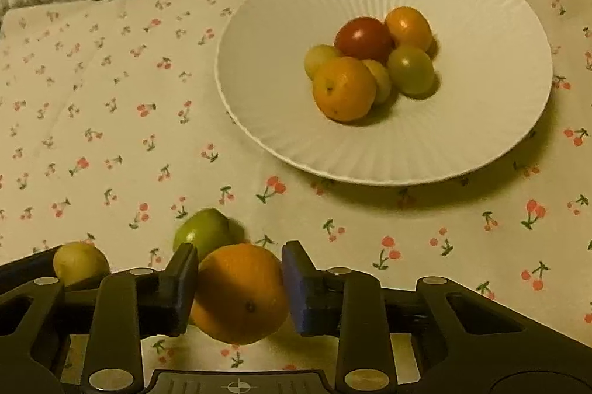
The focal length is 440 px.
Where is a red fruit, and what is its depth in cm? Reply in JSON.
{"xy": [364, 38], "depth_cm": 25.8}
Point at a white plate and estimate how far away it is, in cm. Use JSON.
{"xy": [494, 53], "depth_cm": 23.7}
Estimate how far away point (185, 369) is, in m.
0.20
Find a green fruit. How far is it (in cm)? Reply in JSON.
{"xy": [205, 230], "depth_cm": 22.3}
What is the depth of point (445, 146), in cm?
21.0
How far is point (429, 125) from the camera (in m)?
0.23
